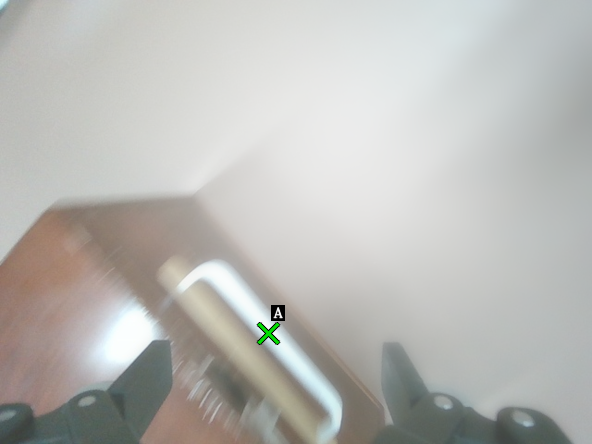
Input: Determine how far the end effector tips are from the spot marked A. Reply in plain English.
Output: The separation between the fingertips and the spot marked A measures 0.108 metres.
